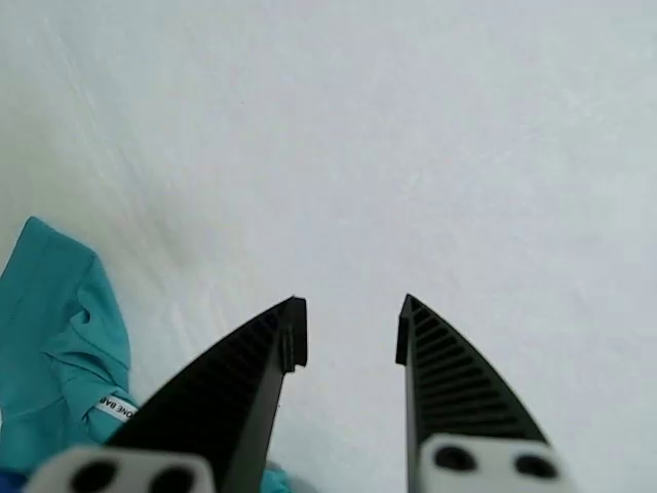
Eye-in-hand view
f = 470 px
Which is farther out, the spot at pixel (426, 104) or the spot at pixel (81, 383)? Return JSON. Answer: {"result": "spot at pixel (81, 383)"}
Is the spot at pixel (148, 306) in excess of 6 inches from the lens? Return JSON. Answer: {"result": true}
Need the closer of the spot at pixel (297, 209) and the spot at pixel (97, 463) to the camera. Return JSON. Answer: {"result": "spot at pixel (97, 463)"}
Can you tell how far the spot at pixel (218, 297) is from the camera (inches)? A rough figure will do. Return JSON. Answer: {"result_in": 10}
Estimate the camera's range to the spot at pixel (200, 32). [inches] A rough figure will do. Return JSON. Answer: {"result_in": 9}
